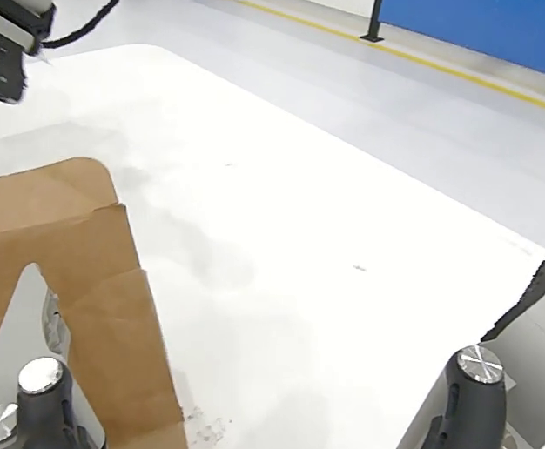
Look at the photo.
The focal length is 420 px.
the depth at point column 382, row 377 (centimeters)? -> 25.5 cm
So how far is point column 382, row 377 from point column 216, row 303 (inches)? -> 4.8 in
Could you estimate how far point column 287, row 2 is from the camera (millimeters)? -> 3377 mm
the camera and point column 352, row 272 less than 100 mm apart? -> nope
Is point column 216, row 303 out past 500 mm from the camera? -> nope
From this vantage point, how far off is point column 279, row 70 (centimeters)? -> 233.0 cm
